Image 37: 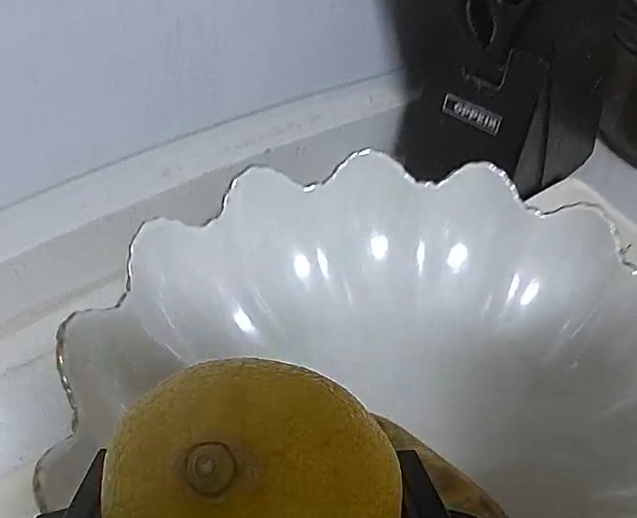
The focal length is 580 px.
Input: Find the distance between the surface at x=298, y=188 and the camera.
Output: It's 0.284 m away.
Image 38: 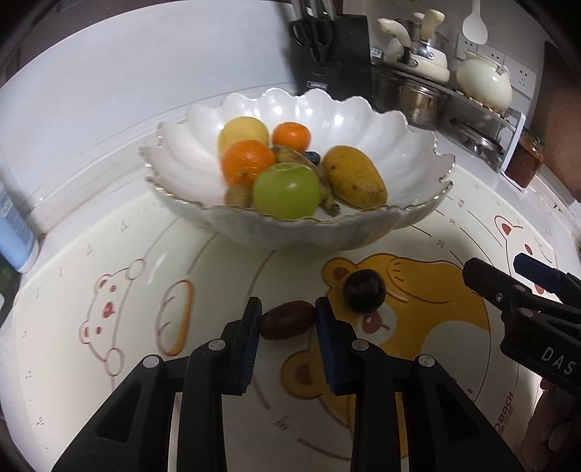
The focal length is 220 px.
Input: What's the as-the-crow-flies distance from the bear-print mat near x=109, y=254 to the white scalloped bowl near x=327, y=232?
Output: Around 0.196 m, point to point.
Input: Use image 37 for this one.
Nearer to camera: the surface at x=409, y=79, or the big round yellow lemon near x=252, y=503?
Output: The big round yellow lemon near x=252, y=503 is nearer the lens.
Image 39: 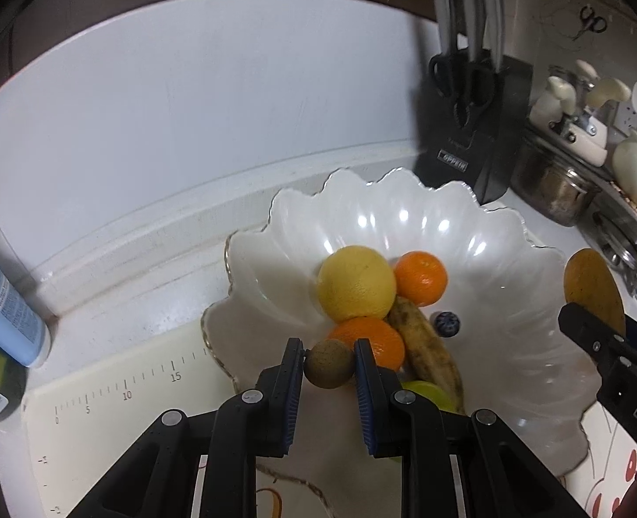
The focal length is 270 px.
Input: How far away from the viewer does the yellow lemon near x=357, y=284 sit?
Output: Looks like 0.166 m.
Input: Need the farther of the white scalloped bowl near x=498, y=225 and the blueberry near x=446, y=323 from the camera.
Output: the white scalloped bowl
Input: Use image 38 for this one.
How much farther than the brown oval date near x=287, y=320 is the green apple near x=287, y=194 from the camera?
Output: Around 0.032 m, I think.
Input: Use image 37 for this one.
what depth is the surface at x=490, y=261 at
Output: 0.290 m from the camera.
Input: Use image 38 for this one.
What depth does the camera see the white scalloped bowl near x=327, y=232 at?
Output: Estimated at 0.105 m.
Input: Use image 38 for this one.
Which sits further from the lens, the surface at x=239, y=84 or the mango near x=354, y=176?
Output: That's the surface at x=239, y=84.
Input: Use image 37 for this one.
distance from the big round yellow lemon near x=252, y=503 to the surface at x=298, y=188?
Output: I'd say 0.224 m.
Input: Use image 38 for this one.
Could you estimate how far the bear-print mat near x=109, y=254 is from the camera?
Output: Close to 0.162 m.
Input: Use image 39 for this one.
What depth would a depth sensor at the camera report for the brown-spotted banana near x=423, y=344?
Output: I'd say 0.158 m.
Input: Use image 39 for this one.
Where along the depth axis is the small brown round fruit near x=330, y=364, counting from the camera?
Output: Maybe 0.104 m.
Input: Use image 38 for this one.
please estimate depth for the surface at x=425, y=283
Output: The surface at x=425, y=283 sits about 0.149 m away.
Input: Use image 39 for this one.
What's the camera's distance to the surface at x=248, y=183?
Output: Around 0.264 m.
